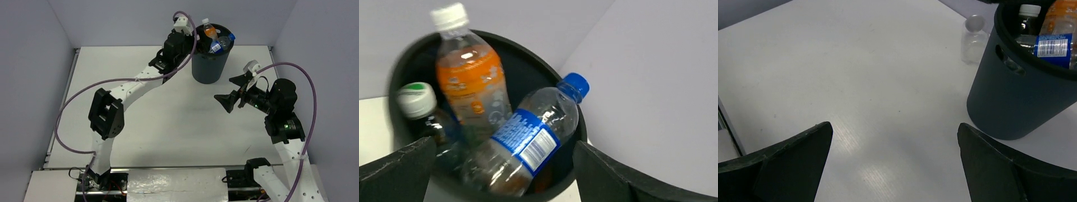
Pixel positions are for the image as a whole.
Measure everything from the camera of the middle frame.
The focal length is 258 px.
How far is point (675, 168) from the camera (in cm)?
53.2
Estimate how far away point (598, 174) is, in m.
0.106
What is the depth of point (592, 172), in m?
0.114
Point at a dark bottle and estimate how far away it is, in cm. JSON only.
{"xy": [428, 118], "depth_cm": 23.5}
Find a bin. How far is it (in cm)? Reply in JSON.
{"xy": [533, 69], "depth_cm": 29.4}
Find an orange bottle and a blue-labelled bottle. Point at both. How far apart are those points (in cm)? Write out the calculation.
Orange bottle: pixel (471, 82), depth ≈ 23.1 cm
Blue-labelled bottle: pixel (527, 141), depth ≈ 22.6 cm
Difference across the image ≈ 7.2 cm
Depth difference = 23.1 − 22.6 = 0.5 cm
Distance = √(difference across the image² + depth difference²) = √(7.2² + 0.5²) = 7.2 cm
